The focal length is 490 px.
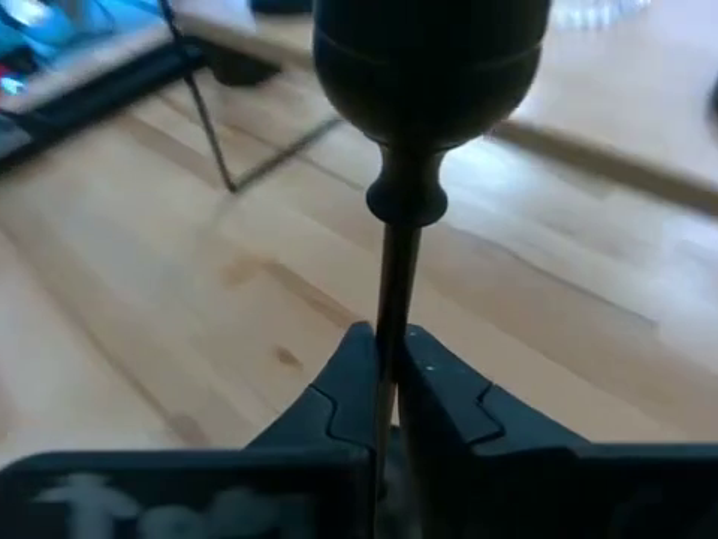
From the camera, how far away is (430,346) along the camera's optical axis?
92mm

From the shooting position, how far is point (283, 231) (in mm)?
361

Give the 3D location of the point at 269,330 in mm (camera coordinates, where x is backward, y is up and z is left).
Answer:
(-302, -38, 56)

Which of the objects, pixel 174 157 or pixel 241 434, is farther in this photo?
pixel 174 157

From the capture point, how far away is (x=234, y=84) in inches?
20.36

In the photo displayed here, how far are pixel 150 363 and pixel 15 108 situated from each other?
1.215ft

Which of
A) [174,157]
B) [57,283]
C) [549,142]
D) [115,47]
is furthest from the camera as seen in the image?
[115,47]

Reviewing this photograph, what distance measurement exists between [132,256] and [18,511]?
0.36m

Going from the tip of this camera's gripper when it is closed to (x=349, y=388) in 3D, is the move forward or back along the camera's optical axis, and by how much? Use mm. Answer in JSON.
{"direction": "back", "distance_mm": 36}

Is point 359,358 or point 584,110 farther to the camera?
point 584,110

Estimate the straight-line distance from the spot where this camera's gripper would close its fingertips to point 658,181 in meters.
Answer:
0.10

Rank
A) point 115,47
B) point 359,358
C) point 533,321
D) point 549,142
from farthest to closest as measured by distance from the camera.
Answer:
1. point 115,47
2. point 533,321
3. point 549,142
4. point 359,358

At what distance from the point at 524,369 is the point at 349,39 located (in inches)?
9.24

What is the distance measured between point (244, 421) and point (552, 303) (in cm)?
19.2

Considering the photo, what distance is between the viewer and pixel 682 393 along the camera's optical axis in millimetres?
249

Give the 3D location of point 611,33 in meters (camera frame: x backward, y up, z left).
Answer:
(-0.204, 0.099, -0.106)

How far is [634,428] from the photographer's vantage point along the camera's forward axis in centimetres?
23.9

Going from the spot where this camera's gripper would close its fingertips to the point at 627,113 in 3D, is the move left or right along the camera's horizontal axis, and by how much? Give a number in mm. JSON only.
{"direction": "right", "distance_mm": 83}

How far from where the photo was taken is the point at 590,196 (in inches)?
13.79

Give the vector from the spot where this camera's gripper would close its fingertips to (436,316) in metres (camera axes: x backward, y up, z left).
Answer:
(-0.187, -0.010, -0.038)

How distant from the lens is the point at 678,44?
7.58 inches

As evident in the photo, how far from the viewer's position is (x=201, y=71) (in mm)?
553

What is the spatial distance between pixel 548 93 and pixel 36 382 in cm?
32.2

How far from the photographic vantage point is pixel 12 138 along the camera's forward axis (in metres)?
0.45

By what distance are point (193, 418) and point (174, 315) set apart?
0.08 m

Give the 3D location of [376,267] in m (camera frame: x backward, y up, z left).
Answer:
(-0.327, 0.001, -0.011)
